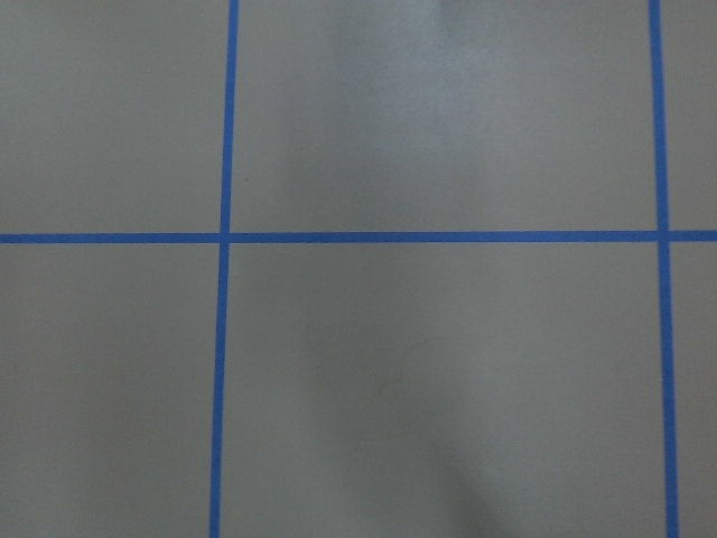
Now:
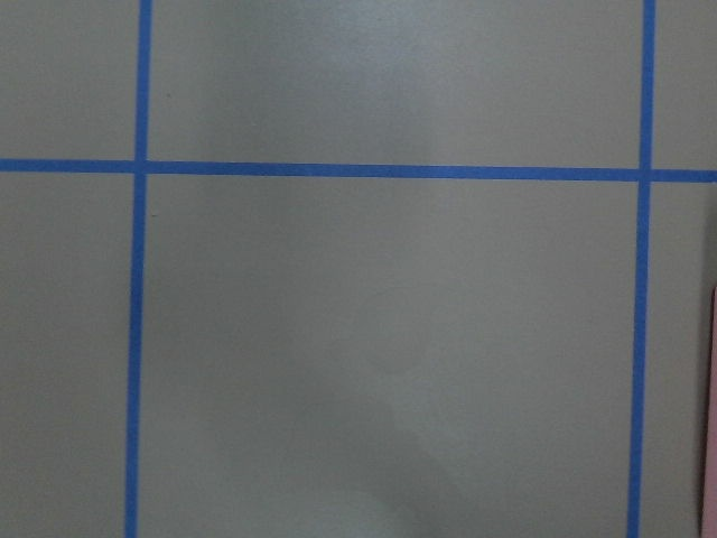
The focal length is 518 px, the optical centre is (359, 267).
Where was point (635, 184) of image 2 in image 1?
[655, 244]
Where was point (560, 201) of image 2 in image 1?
[584, 260]
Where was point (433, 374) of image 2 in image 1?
[471, 416]
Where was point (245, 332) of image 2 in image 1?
[309, 375]
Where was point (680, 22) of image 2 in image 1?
[690, 100]
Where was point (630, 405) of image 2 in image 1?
[660, 449]
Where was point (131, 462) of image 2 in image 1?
[213, 485]
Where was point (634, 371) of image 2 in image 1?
[663, 417]
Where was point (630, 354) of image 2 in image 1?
[658, 401]
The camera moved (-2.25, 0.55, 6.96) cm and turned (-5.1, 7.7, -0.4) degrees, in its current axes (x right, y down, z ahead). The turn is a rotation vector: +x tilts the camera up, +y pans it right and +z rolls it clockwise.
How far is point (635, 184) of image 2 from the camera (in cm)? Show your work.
Same point in image 1: (655, 244)
Lens distortion: small
Corrected for the turn = (655, 244) rotated by (5.1, -7.7, 0.4) degrees = (571, 202)
Parallax in x = 571 − 635 = -64 px
Pixels from centre = 571 − 359 = 212 px
Depth = (focal length × move right − pixels from centre × move ahead) / parallax = (518 × (-2.25) − 212 × 6.96) / (-64) = (-1165.5 − 1475.52) / (-64) = -2641.02 / (-64) = 41.3 cm
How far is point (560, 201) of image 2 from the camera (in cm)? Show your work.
Same point in image 1: (584, 260)
Lens distortion: small
Corrected for the turn = (584, 260) rotated by (5.1, -7.7, 0.4) degrees = (506, 216)
Parallax in x = 506 − 560 = -54 px
Pixels from centre = 506 − 359 = 147 px
Depth = (focal length × move right − pixels from centre × move ahead) / parallax = (518 × (-2.25) − 147 × 6.96) / (-54) = (-1165.5 − 1023.12) / (-54) = -2188.62 / (-54) = 40.5 cm
